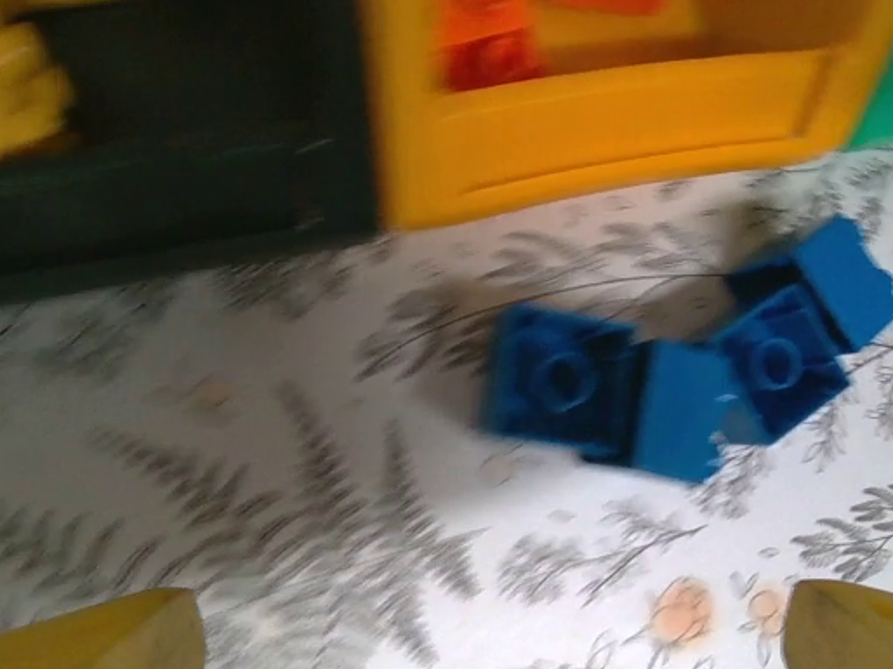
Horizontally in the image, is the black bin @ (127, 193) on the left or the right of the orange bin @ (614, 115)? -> left
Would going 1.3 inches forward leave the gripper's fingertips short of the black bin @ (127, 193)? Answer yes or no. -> yes
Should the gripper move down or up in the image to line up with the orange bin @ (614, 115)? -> up
